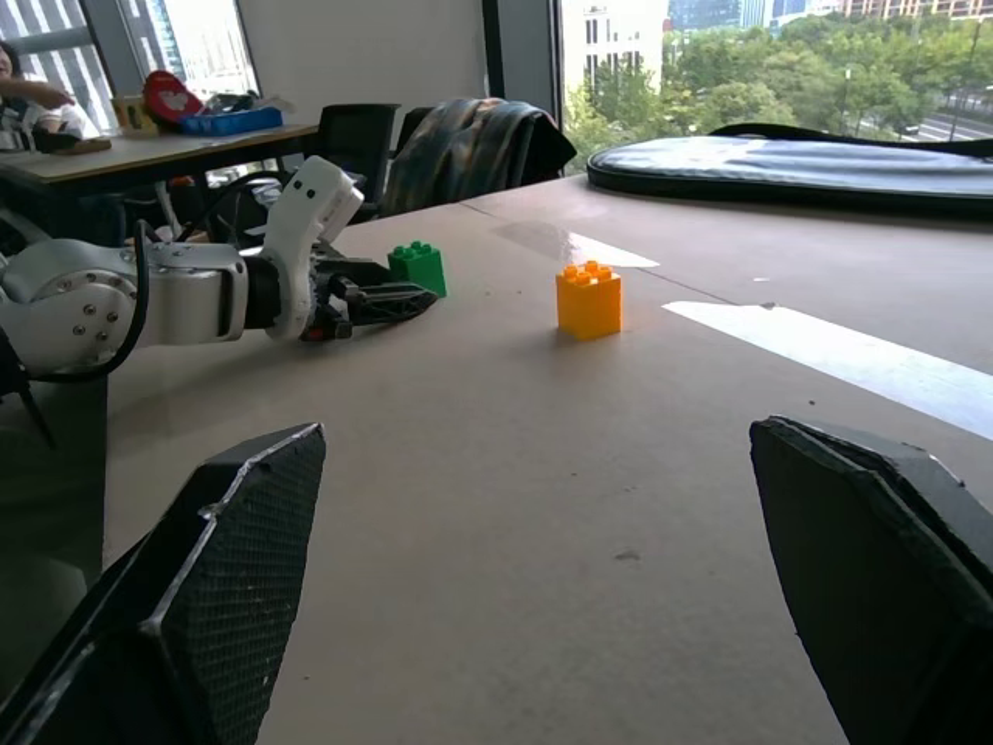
Knock the yellow cube at (587,291) into the small green studded brick at (415,263): which way does the small green studded brick at (415,263) go on camera, right or left? left
Which way should I push the small green studded brick at (415,263) to get it closer to the yellow cube at (587,291): right or left, from the camera's view? right
